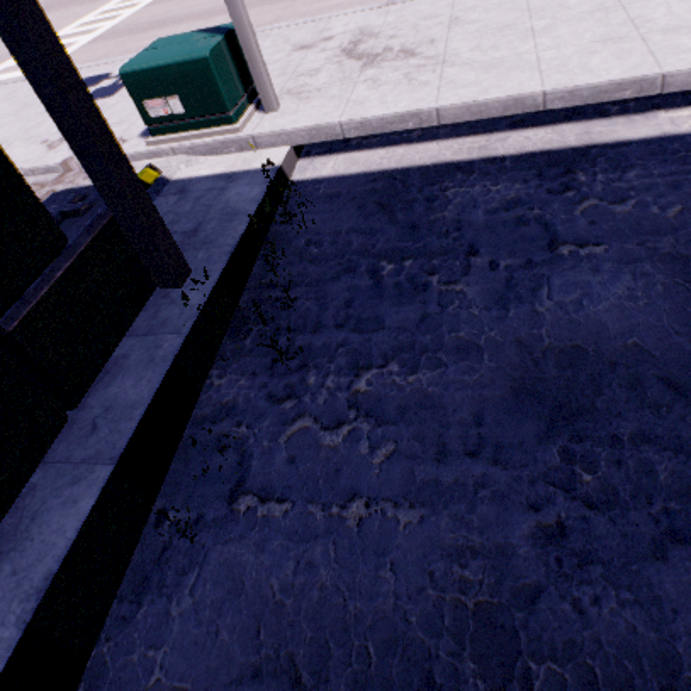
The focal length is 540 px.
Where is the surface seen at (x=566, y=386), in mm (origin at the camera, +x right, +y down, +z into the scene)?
(1672, 286, 4102)

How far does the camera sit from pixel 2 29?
369 centimetres

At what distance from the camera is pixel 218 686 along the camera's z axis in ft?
11.8

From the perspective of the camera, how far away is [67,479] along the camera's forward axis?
412 cm

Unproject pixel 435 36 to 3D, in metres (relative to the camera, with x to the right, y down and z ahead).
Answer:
(1.43, -4.90, 7.95)

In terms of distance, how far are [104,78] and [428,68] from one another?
297 inches

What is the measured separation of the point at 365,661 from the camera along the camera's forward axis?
3433mm

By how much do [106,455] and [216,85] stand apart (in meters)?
4.93

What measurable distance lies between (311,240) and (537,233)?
2.44 m

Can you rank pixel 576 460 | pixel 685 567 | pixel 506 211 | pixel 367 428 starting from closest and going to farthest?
1. pixel 685 567
2. pixel 576 460
3. pixel 367 428
4. pixel 506 211

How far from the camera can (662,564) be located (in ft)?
10.7

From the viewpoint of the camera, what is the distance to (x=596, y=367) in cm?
412

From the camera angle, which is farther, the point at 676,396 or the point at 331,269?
the point at 331,269

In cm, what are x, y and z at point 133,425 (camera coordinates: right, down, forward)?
(-159, 57, 430)

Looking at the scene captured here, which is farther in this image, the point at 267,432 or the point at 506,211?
the point at 506,211

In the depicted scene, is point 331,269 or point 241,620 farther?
point 331,269

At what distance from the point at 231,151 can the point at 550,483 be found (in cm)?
587

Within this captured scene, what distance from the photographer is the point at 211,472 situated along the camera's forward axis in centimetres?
453

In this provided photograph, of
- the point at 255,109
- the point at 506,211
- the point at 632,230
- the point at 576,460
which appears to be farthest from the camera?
the point at 255,109

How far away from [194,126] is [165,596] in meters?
5.85

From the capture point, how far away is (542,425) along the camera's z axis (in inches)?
156

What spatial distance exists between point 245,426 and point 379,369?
122 centimetres

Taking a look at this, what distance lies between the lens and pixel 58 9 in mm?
22596
